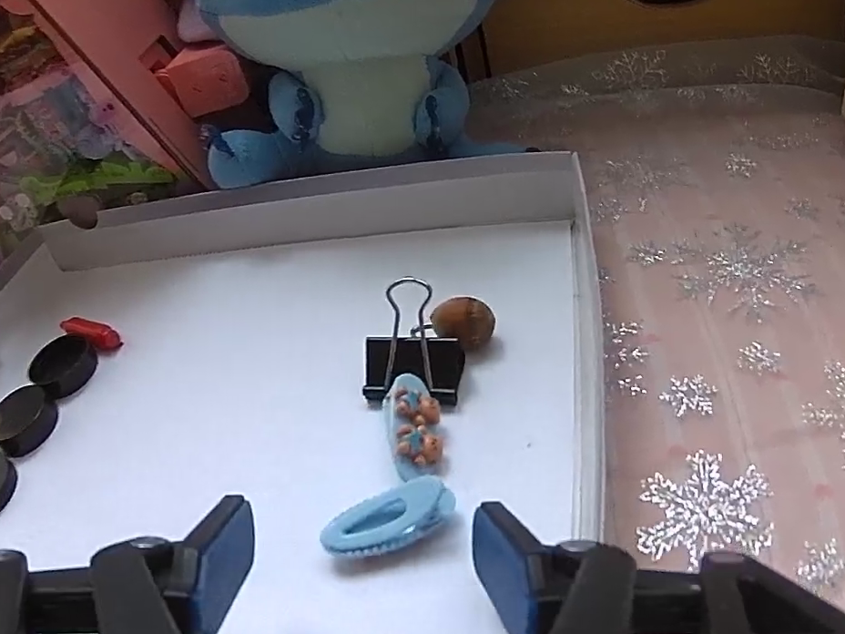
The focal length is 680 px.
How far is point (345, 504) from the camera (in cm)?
21.4
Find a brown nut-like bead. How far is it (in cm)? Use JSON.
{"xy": [466, 320], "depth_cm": 23.8}
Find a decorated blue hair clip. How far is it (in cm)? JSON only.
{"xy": [417, 428], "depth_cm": 21.3}
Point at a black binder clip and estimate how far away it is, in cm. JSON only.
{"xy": [412, 369], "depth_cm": 23.3}
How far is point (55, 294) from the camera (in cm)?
35.9
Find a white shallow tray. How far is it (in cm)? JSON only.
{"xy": [306, 196], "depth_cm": 31.6}
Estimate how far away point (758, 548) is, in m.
0.164
